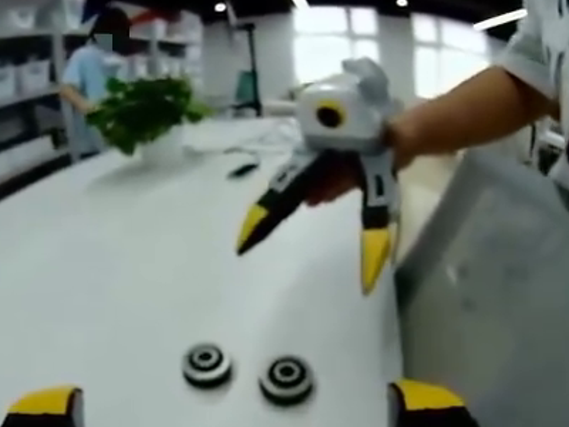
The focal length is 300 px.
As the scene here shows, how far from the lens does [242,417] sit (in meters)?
0.19

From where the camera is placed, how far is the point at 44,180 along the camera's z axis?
914 mm

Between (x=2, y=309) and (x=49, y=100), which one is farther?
(x=49, y=100)

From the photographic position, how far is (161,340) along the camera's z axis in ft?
0.85

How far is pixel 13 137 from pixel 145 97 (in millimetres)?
2327

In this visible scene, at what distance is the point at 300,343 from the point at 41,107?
315.0cm

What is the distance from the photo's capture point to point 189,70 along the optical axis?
3.97 m

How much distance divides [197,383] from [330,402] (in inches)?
4.37

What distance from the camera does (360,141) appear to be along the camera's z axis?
25.7 centimetres

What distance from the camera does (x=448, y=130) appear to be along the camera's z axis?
0.29 metres

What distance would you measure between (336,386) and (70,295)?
1.118ft

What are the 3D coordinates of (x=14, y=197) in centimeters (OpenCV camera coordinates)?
(-93.9, -9.2, 75.5)

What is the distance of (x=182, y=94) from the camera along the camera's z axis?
0.79 metres

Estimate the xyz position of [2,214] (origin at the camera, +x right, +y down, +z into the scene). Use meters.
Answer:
(-0.830, -0.027, 0.609)

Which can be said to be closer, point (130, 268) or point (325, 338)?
point (325, 338)

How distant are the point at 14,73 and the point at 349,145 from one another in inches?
95.51

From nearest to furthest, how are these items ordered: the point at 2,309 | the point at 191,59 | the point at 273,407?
the point at 273,407, the point at 2,309, the point at 191,59

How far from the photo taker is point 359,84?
23.9 centimetres

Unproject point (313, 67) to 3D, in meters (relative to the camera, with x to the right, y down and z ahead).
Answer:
(0.547, -2.348, 4.478)

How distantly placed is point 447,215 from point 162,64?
161.73 inches

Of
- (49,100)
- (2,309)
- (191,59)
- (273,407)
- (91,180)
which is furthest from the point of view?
(191,59)

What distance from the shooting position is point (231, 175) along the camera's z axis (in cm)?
73.5
